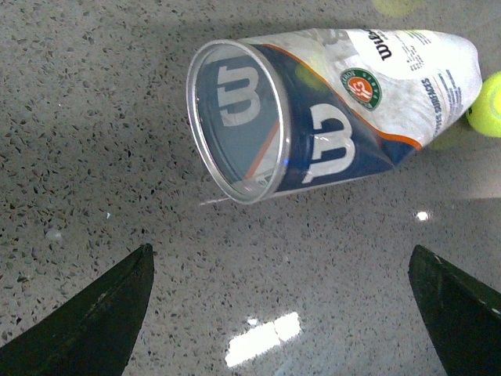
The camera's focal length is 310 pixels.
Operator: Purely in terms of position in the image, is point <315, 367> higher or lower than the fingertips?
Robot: lower
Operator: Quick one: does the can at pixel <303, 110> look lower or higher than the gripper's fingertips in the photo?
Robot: higher
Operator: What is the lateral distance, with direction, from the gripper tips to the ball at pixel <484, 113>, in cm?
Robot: 22.8 cm right
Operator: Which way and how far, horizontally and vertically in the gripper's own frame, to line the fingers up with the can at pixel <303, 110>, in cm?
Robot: 1.2 cm right, then 3.5 cm up
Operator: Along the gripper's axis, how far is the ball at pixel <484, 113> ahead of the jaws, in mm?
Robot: about 234 mm
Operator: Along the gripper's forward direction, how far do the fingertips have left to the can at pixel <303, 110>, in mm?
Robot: about 48 mm
